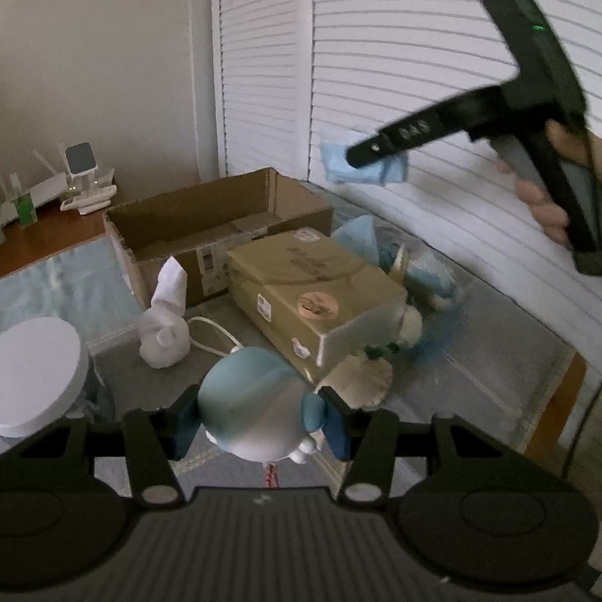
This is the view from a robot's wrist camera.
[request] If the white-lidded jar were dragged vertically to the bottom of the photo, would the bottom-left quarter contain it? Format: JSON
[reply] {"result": "yes"}
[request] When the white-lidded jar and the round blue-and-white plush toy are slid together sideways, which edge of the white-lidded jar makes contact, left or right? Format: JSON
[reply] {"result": "right"}
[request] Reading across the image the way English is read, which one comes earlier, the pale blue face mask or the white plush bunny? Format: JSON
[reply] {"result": "the white plush bunny"}
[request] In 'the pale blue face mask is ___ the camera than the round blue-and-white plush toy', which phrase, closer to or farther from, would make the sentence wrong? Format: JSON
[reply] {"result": "closer to"}
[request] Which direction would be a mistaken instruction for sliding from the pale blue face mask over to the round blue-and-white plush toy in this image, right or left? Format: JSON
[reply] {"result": "right"}
